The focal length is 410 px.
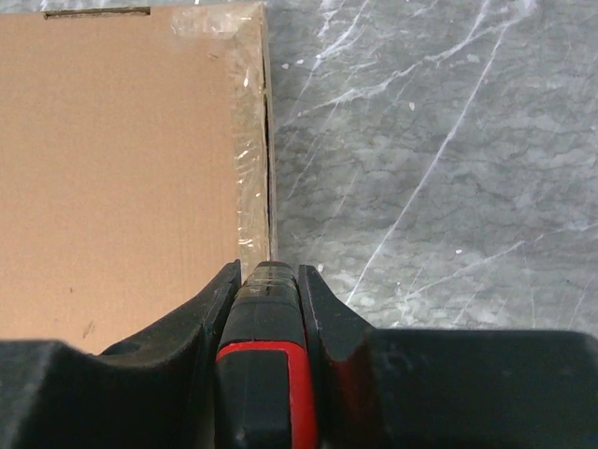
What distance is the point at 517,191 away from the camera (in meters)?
0.290

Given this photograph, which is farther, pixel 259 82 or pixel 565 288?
pixel 565 288

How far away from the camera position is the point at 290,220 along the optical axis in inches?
11.35

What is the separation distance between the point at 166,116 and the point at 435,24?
199 mm

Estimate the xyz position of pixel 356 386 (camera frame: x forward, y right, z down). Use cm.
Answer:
(4.7, 0.7, 1.9)

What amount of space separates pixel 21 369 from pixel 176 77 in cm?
20.9

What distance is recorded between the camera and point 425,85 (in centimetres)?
28.7

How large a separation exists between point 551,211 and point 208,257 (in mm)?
241

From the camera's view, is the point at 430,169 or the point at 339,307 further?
the point at 430,169

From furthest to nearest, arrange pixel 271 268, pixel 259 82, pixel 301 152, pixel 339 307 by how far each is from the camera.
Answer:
pixel 301 152
pixel 259 82
pixel 271 268
pixel 339 307

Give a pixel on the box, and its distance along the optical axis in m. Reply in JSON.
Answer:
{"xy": [99, 168], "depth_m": 0.222}

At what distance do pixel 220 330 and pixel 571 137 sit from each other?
0.300 m

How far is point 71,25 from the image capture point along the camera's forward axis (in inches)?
8.52

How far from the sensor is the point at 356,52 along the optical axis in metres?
0.286

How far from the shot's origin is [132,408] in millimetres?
51

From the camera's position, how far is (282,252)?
0.288m

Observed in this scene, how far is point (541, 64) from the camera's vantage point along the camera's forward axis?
0.288 meters

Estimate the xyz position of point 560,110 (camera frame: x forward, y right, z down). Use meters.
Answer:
(0.289, 0.184, -0.080)
